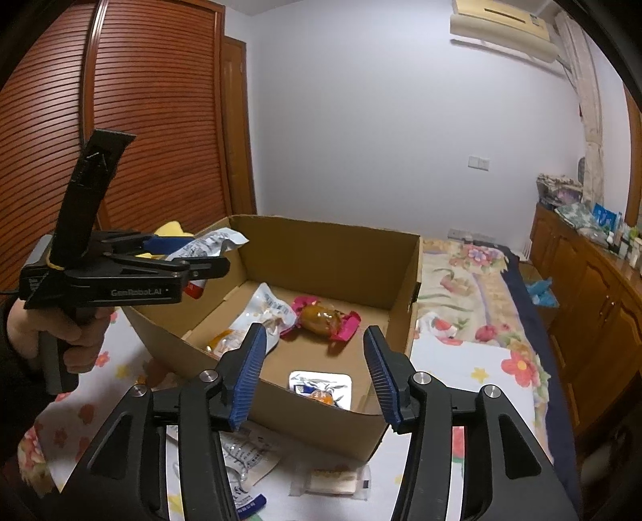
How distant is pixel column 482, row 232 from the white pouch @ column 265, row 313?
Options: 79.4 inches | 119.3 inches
79.4 inches

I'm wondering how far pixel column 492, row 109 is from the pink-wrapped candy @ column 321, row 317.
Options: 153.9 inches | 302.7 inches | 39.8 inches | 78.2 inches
78.2 inches

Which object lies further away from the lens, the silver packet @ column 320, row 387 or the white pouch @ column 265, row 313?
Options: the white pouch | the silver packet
the white pouch

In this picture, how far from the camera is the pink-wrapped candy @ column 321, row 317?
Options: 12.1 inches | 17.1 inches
12.1 inches

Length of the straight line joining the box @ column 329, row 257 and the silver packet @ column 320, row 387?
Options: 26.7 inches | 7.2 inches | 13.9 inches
7.2 inches

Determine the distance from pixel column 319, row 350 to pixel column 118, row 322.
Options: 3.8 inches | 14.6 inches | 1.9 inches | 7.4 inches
14.6 inches

